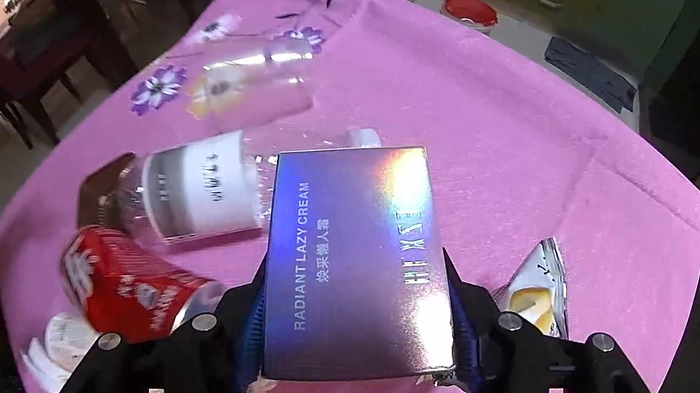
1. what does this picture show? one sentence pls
A robot gripper holds an iridescent cosmetics box over a pink-covered table scattered with empty packaging.
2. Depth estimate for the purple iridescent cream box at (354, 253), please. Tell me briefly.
Depth: 96 millimetres.
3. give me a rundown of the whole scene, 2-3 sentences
A gripper is holding a shiny purple box labeled RADIANT LAZY CREAM above a table with a pink cloth. Around it lie a clear plastic bottle with a white and grey label, a crushed red can, a clear plastic cup and an opened snack wrapper. The cloth has a few printed flowers, and the floor shows past its edge.
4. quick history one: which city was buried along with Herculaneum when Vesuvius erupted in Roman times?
Pompeii was buried in the same eruption.
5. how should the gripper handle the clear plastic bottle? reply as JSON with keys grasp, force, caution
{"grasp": "across the labeled body, fingers on opposite sides", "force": "light", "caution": "thin plastic can crush or roll, so close slowly"}
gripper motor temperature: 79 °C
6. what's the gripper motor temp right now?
79 °C
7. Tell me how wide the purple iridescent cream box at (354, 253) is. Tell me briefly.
About 52 millimetres.
